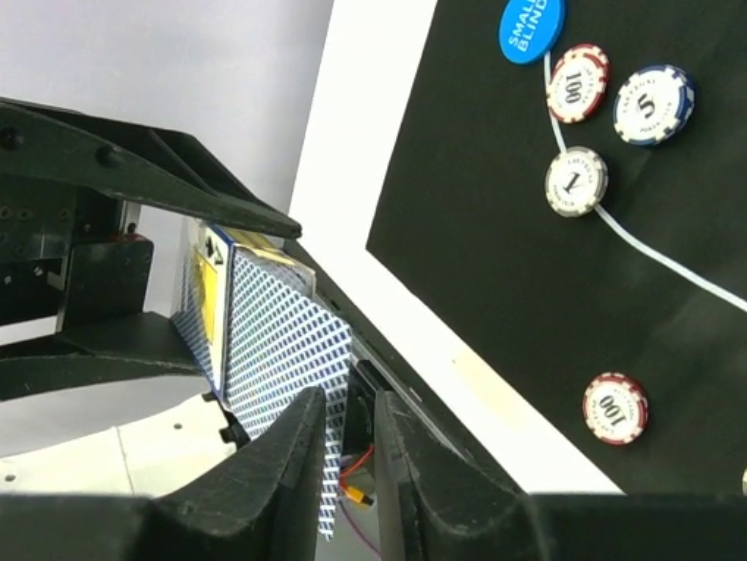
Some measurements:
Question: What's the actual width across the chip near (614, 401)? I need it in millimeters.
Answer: 39 millimeters

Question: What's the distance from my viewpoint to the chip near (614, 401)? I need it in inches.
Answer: 13.3 inches

